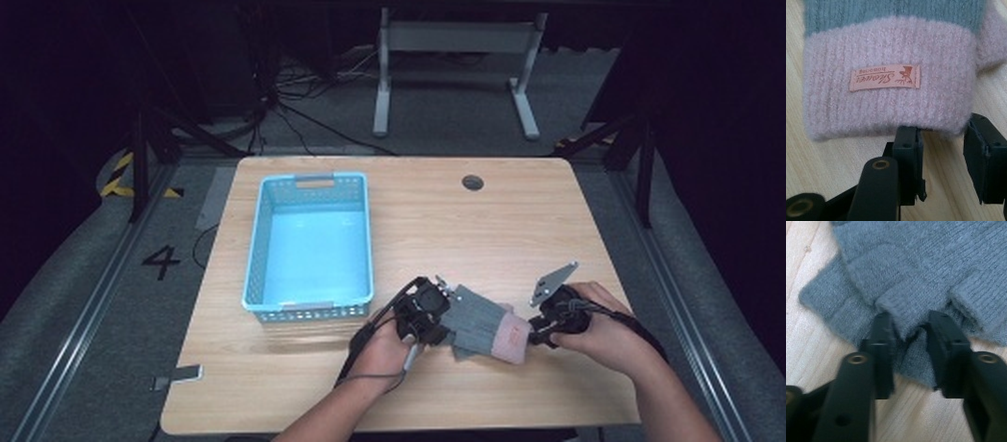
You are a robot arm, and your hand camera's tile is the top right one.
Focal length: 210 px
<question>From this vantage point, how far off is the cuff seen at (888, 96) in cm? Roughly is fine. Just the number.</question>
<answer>10</answer>
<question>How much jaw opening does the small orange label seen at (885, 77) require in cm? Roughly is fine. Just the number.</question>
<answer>1</answer>
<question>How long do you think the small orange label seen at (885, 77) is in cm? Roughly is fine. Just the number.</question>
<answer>4</answer>
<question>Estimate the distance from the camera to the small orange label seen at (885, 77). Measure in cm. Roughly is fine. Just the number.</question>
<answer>10</answer>
